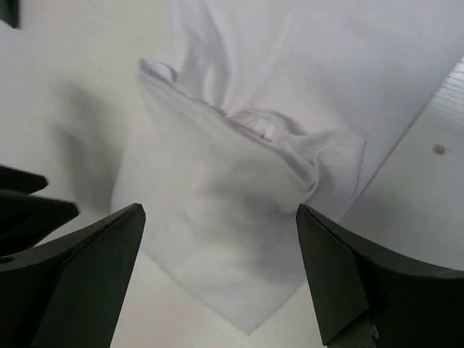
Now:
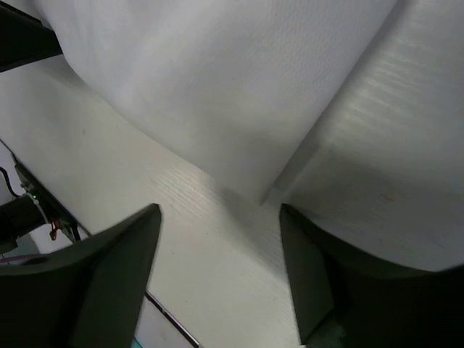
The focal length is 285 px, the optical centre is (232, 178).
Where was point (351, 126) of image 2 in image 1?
[294, 308]
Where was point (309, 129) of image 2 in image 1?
[275, 305]
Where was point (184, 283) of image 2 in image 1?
out of view
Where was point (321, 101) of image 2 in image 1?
[281, 295]
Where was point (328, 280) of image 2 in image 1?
on the gripper
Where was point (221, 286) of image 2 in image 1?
out of view
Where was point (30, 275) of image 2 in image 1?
on the gripper
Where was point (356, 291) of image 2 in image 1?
on the gripper
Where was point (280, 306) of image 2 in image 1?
out of view
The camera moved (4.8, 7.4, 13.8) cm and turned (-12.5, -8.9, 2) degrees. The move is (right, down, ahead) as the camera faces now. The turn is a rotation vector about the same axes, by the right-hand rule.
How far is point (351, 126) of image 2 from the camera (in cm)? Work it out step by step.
Match in image 1: (294, 308)
Lens distortion: small
With the camera's turn undone = (294, 308) rotated by (12.5, 8.9, -2) degrees = (340, 240)
Parallax in y = 240 - 126 = 114 px
Pixels from centre = 240 - 178 = 62 px
Depth = (focal length * move down - pixels from centre * move ahead) / parallax = (285 * 7.4 - 62 * 13.8) / 114 = (2109 - 855.6) / 114 = 1253.4 / 114 = 11.0 cm
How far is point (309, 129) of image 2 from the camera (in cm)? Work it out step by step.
Match in image 1: (275, 305)
Lens distortion: small
With the camera's turn undone = (275, 305) rotated by (12.5, 8.9, -2) degrees = (320, 237)
Parallax in y = 237 - 129 = 108 px
Pixels from centre = 237 - 178 = 59 px
Depth = (focal length * move down - pixels from centre * move ahead) / parallax = (285 * 7.4 - 59 * 13.8) / 108 = (2109 - 814.2) / 108 = 1294.8 / 108 = 12.0 cm
